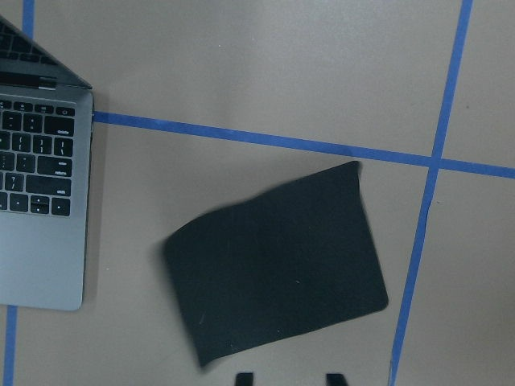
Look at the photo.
[request] Tell me the width of the black mat in the real world. I need it in mm.
[reply] 203
[request] Give the depth of the black mat relative to the camera. I need it in mm.
[reply] 367
